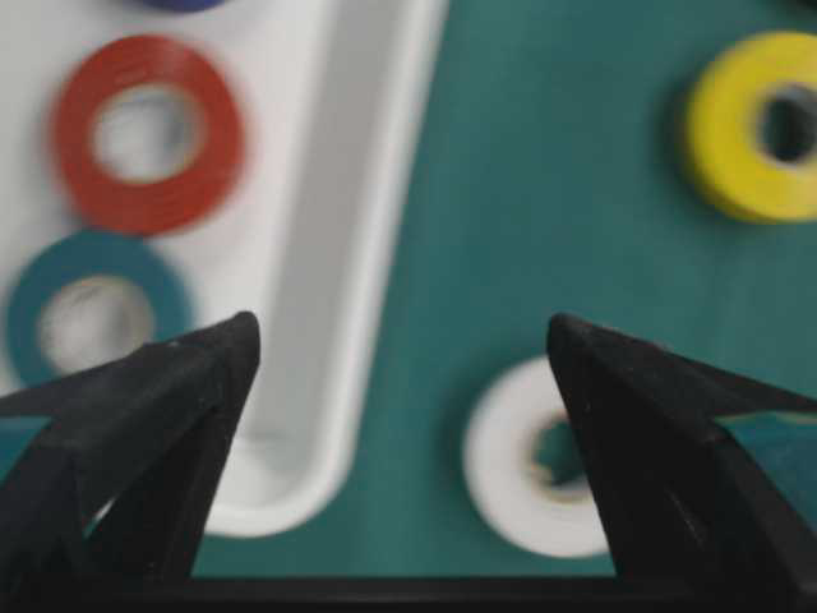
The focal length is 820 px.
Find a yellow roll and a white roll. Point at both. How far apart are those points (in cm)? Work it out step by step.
Yellow roll: pixel (761, 188), depth ~ 32.2 cm
White roll: pixel (549, 520), depth ~ 31.5 cm
Gap in the image plane ~ 15.4 cm
Depth gap = 32.2 - 31.5 = 0.7 cm
Distance = sqrt(gap in the image plane**2 + depth gap**2) = sqrt(15.4**2 + 0.7**2) = 15.4 cm
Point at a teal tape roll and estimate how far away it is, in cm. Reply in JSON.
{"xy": [89, 254], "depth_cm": 30.8}
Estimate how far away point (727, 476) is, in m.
0.096
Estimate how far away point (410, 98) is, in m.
0.298
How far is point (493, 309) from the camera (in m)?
0.336
